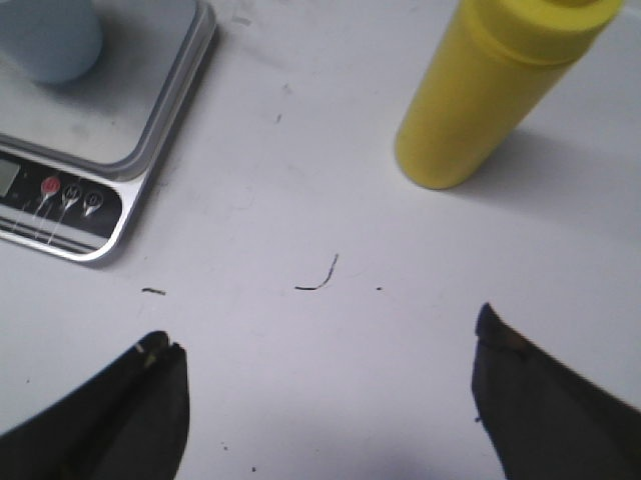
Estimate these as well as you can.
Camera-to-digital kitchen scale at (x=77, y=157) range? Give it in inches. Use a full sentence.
Along the camera's viewing axis, the digital kitchen scale at (x=77, y=157) is 12.0 inches out.
